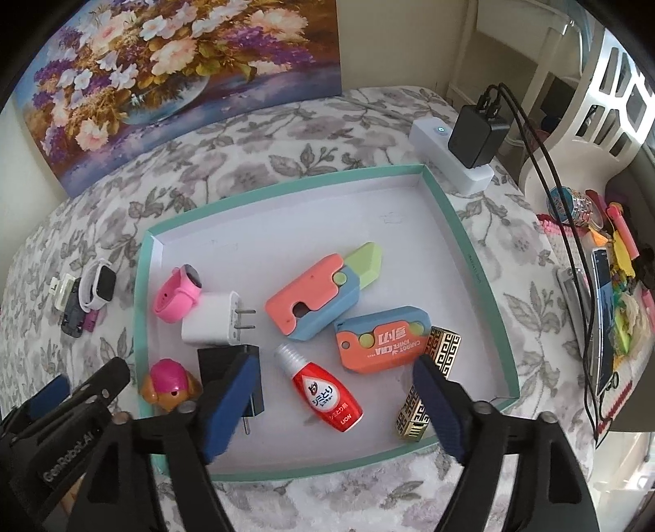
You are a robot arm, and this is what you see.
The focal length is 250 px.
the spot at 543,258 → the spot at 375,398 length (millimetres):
249
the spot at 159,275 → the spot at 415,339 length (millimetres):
245
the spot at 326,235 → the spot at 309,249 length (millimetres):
20
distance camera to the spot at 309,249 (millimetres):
218
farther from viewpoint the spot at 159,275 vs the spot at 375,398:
spot at 159,275
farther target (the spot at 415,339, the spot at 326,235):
spot at 326,235
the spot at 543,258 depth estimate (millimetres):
217
